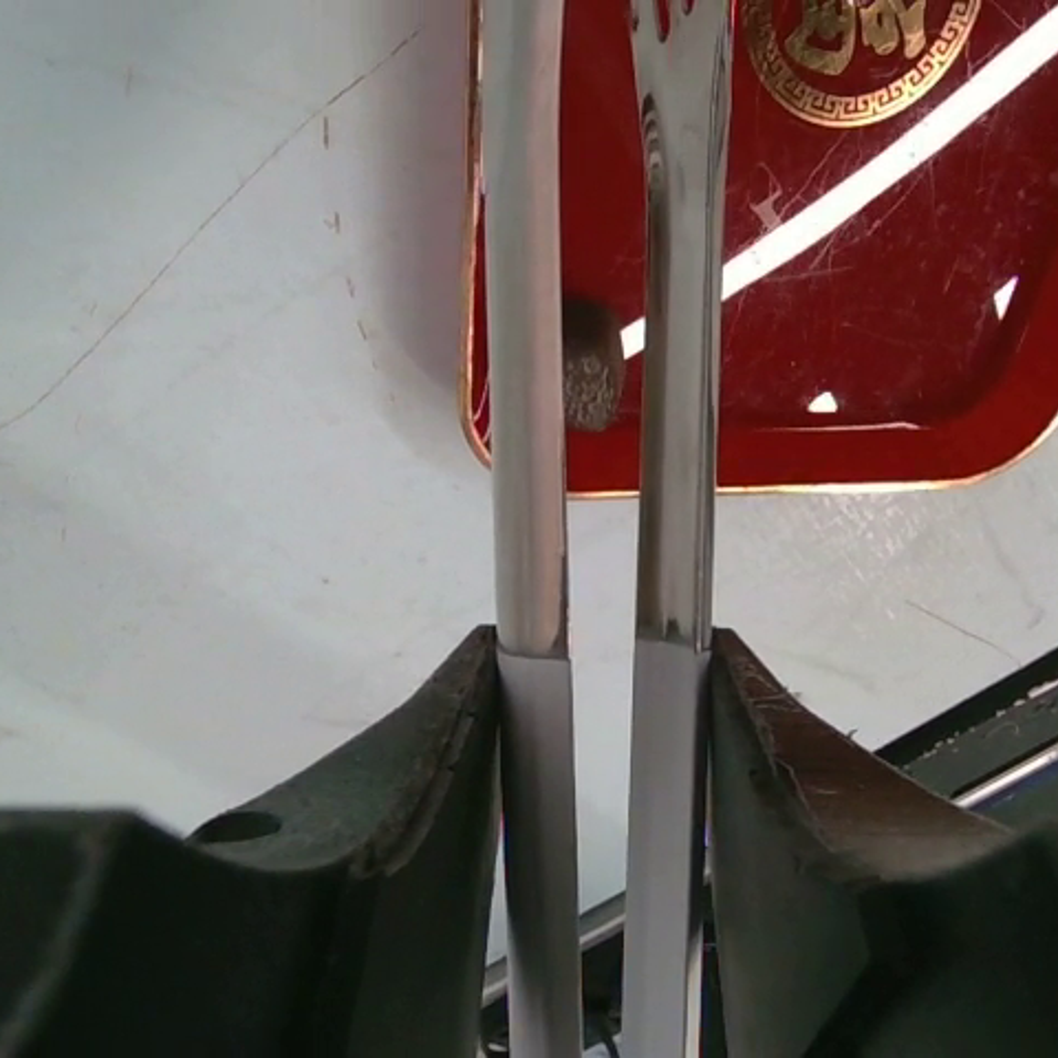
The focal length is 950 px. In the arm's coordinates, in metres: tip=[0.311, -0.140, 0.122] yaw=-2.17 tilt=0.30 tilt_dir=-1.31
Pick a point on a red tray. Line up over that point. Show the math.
Red tray: at (909, 336)
Going straight down, the gripper lands at: (606, 644)
Error right in the picture ≈ 0.108 m
Error up in the picture ≈ -0.011 m, after correcting for the viewing angle (in raw pixels, the point is above the landing spot)
Picture right, in the arm's axes = (cos(yaw), sin(yaw)) = (cos(-2.17), sin(-2.17)) = (-0.564, -0.826)
Picture up, in the arm's axes = (-sin(yaw), cos(yaw)) = (0.826, -0.564)
Move = error right × picture right + error up × picture up = 0.108 × (-0.564, -0.826) + (-0.011) × (0.826, -0.564) = (-0.070, -0.083) m
New position = tip + move = (0.311, -0.140) + (-0.070, -0.083) = (0.241, -0.223) m
Distance to move = √((-0.070)² + (-0.083)²) = 0.109 m
Lined up before moving (within 0.02 m)? 0.109 ≥ 0.02, so no
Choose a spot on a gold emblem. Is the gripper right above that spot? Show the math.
Gold emblem: at (851, 56)
Going straight down, the gripper lands at: (606, 644)
Error right in the picture ≈ 0.078 m
Error up in the picture ≈ 0.062 m
Picture right, in the arm's axes = (cos(yaw), sin(yaw)) = (cos(-2.17), sin(-2.17)) = (-0.564, -0.826)
Picture up, in the arm's axes = (-sin(yaw), cos(yaw)) = (0.826, -0.564)
Move = error right × picture right + error up × picture up = 0.078 × (-0.564, -0.826) + 0.062 × (0.826, -0.564) = (0.007, -0.099) m
New position = tip + move = (0.311, -0.140) + (0.007, -0.099) = (0.318, -0.239) m
Distance to move = √(0.007² + (-0.099)²) = 0.099 m
Lined up (within 0.02 m)? 0.099 ≥ 0.02, so no
